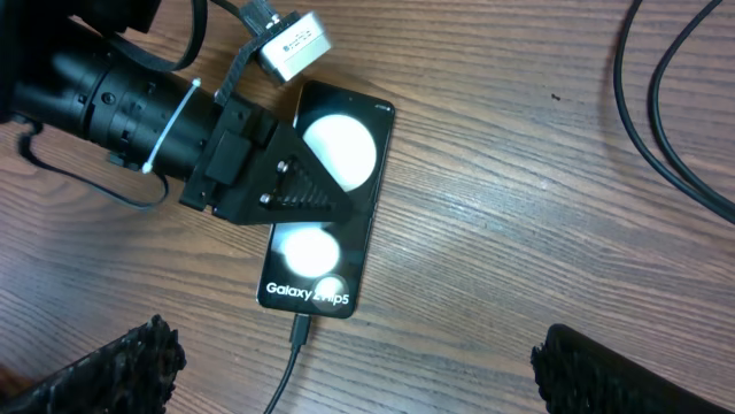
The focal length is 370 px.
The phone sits 0.214 meters from the gripper's fingertips.
